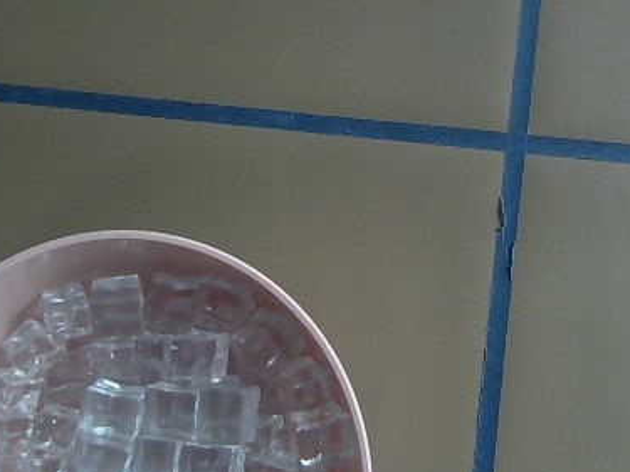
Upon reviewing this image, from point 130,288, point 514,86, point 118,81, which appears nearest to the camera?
point 130,288

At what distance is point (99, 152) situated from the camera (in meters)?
0.426

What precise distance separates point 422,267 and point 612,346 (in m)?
0.103

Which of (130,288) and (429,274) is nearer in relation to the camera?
(130,288)

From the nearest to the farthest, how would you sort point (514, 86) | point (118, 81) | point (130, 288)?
1. point (130, 288)
2. point (514, 86)
3. point (118, 81)

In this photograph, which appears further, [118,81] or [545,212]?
[118,81]

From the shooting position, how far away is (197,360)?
358mm

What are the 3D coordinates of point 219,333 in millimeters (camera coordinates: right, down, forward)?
(-43, 44, 362)

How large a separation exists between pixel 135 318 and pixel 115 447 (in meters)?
0.057

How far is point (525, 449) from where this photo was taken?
38.4cm

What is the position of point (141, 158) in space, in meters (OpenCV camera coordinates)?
(-0.092, -0.041, 0.422)

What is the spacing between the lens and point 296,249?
0.407 m

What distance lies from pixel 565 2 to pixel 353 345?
0.210 metres

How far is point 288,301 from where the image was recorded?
31.0 cm

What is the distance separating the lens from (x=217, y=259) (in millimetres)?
319

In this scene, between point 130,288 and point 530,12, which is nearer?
point 130,288

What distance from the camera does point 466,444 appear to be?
388 mm

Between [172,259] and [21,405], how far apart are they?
0.102 m

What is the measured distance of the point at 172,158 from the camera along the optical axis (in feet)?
1.377

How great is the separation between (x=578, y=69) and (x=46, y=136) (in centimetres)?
28.5

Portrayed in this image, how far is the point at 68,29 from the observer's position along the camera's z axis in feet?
1.420

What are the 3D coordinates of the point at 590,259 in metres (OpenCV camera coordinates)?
(0.140, 0.012, 0.385)

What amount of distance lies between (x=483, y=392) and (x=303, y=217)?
12.8 cm
